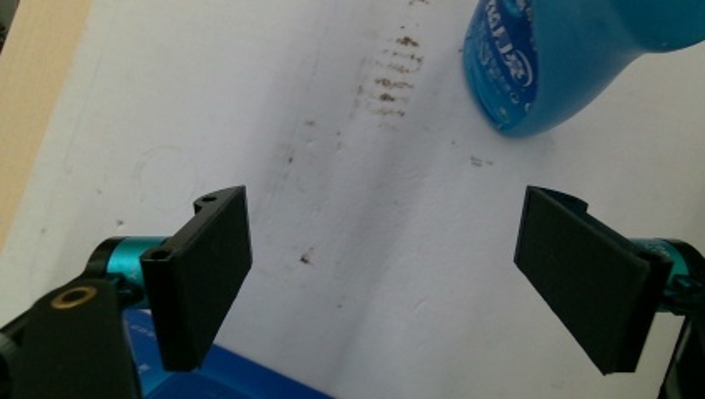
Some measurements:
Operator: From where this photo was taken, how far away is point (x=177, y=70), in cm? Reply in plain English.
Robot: The distance from the camera to point (x=177, y=70) is 29.1 centimeters.
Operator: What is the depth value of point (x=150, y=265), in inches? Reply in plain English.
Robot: The z-distance from the camera to point (x=150, y=265) is 2.7 inches.
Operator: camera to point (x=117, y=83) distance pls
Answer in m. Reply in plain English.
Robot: The distance between the lens and point (x=117, y=83) is 0.296 meters.
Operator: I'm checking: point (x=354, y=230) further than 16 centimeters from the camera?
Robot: Yep
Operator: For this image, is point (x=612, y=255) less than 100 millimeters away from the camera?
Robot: Yep
